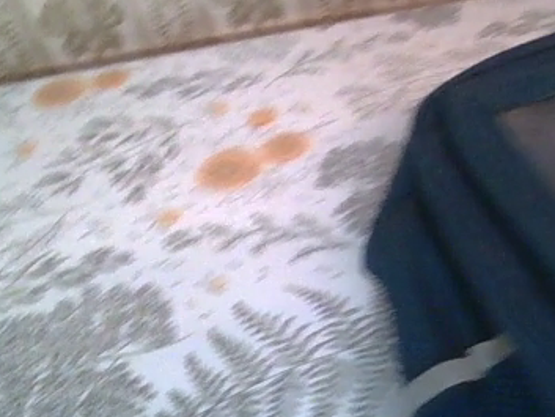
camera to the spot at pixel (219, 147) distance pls roughly 0.434 metres
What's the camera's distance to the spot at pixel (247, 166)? roughly 0.415 metres
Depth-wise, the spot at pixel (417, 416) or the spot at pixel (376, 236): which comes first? the spot at pixel (417, 416)
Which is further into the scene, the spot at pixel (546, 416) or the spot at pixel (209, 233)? the spot at pixel (209, 233)
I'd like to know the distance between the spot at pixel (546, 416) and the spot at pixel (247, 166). roughly 0.276 metres
